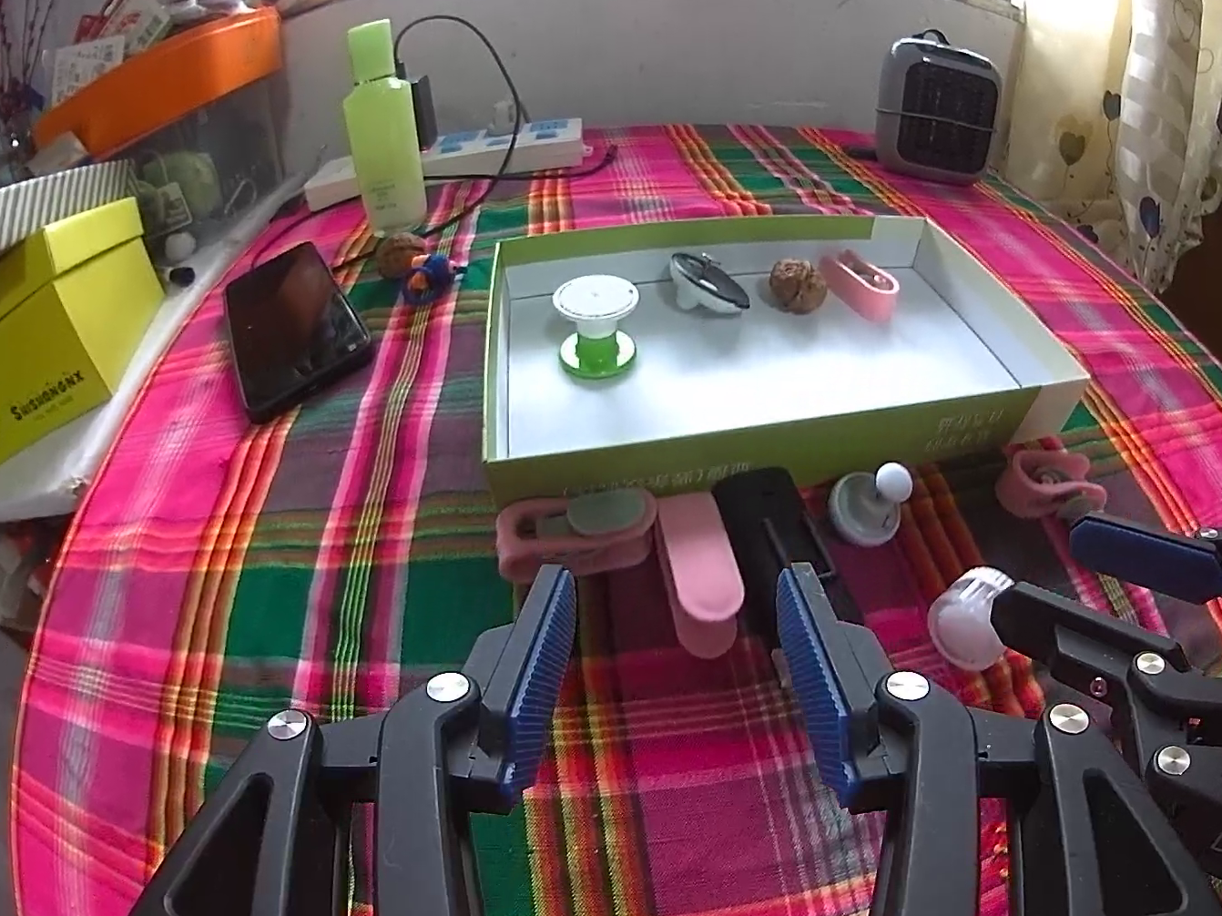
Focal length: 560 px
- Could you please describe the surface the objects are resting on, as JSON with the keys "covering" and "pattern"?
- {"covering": "cloth", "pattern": "plaid"}
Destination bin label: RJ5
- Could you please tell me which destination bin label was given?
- The destination bin label given is RJ5.
- open gripper how much for the flat pink plastic clip at (700,569)? Answer in cm. Tell me briefly.
- My estimate is 2.0 cm.
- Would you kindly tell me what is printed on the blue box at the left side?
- The box at the left is actually yellow, and it has "SHISHANGNX" or similar lettering printed on it.
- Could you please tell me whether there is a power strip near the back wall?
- Yes, there is.
- Actual length of the flat pink plastic clip at (700,569), please. Answer in cm. Use a full sentence.
- I'd put the flat pink plastic clip at (700,569) at 4.8 cm.
- Which is nearer to us in this shot, the shallow green-and-white cardboard tray at (767,446) or the green-and-white spool at (595,328)? Tell me briefly.
- That would be the shallow green-and-white cardboard tray.
